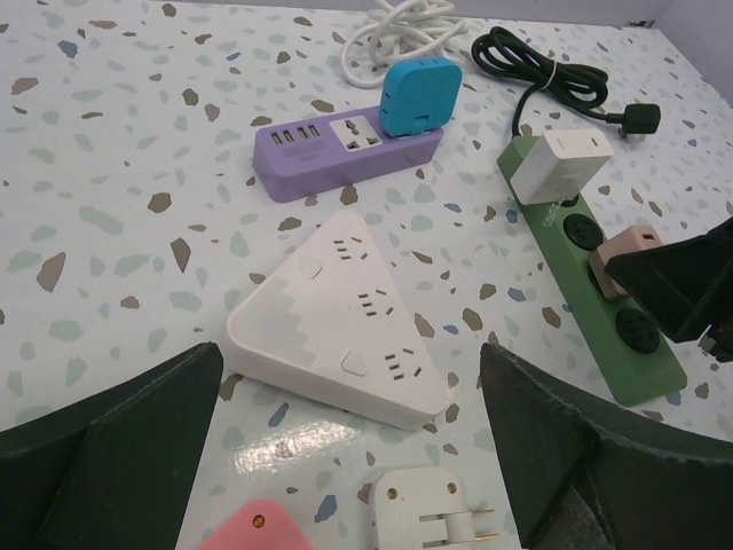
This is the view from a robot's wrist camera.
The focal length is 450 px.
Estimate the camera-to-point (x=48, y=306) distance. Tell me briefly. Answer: The camera is 10.2 inches from point (x=48, y=306).
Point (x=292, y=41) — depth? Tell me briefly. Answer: Its depth is about 17.3 inches.
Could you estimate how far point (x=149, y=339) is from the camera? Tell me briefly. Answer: About 10.4 inches from the camera.
